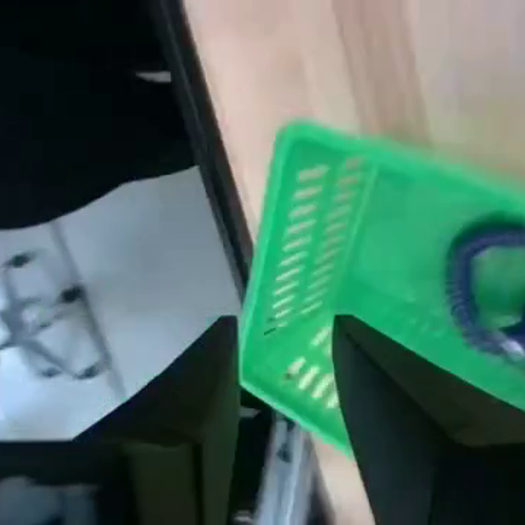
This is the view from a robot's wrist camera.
Q1. camera view, up or down, to get the fingers pointed at the green tray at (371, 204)
A1. Up from the camera's view.

Q2. In the direction the gripper is pointing, how far off is the green tray? Use centimetres.
A2. The green tray: 9.2 cm.

Q3. What's the sideways correction so the jaws line up with the green tray? Use centimetres.
A3. Best guess: 3.8 cm right.

